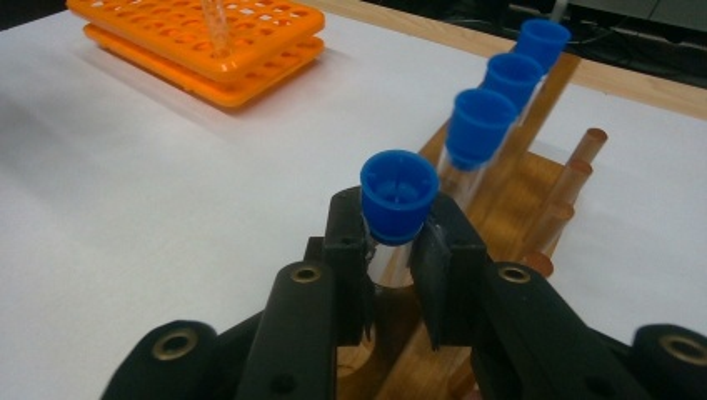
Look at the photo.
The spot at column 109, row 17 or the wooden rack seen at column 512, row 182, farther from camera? spot at column 109, row 17
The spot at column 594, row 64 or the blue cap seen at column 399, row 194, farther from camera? spot at column 594, row 64
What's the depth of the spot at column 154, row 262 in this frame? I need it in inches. 8
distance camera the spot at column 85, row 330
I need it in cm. 18
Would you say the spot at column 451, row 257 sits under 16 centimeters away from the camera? yes
